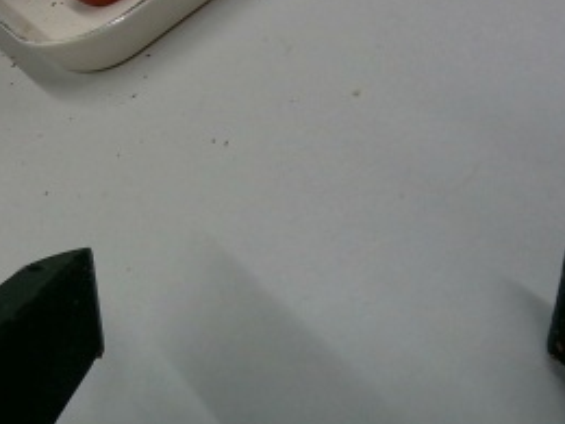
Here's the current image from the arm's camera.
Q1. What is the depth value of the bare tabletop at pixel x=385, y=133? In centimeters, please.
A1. Depth: 13.6 cm.

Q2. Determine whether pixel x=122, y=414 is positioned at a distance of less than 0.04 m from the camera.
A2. Nope.

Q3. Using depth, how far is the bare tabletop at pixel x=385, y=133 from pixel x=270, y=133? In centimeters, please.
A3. They're about 3.4 cm apart.

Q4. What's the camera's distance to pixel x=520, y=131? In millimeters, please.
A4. It's about 127 mm away.

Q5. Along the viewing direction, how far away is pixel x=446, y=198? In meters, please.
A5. About 0.120 m.

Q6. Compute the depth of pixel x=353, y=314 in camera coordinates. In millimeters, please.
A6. Its depth is about 108 mm.

